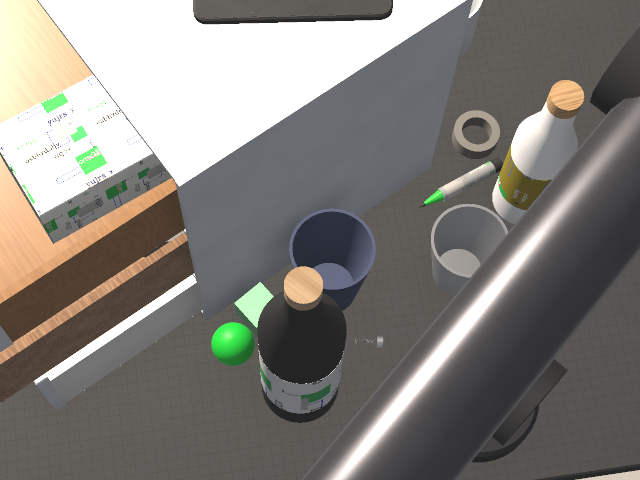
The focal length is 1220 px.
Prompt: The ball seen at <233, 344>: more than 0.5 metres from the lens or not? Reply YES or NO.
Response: YES

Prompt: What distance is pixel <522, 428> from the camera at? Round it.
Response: Its depth is about 1.16 metres.

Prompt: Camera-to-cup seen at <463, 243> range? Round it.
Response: Close to 1.25 metres.

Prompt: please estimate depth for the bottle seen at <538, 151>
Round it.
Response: The depth is 1.13 metres.

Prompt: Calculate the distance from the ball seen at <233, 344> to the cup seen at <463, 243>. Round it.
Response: Roughly 0.26 metres.

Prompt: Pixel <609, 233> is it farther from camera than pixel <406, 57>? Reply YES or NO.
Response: NO

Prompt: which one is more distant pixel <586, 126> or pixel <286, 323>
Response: Pixel <586, 126> is further.

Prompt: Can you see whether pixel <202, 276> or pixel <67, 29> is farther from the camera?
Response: Farther: pixel <202, 276>

